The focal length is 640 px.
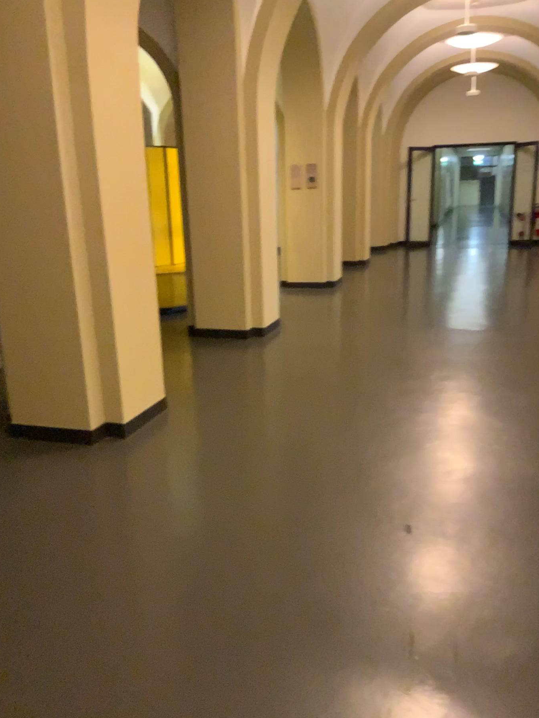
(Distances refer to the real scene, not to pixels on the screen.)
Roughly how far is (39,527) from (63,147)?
189 centimetres

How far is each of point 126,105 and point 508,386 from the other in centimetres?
304

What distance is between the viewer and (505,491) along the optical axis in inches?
119

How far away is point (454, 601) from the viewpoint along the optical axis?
2.20m

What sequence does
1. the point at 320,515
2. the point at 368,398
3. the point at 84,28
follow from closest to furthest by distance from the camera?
the point at 320,515 < the point at 84,28 < the point at 368,398

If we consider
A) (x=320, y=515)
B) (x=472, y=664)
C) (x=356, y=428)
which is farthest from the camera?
(x=356, y=428)

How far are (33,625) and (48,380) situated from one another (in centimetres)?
178

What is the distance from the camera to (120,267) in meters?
3.70

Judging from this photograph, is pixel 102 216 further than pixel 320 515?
Yes

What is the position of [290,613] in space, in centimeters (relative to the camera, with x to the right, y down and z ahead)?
(7, 86, 217)

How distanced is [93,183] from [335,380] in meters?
2.21

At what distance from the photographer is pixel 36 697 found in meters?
1.84

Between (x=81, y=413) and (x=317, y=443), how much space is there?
1364mm

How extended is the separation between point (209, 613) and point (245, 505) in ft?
2.54

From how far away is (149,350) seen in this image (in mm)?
4136

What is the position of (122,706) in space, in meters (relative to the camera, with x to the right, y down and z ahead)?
(-0.41, 0.97, 1.79)

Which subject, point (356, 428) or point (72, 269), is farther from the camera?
point (356, 428)

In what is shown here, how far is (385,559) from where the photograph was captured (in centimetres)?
247

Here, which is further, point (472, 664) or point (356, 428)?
point (356, 428)

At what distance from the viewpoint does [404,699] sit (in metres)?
1.78

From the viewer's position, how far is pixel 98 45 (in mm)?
3335

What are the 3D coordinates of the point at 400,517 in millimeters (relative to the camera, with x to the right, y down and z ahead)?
(571, 690, 2783)

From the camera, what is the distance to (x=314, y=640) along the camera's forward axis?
2032 mm
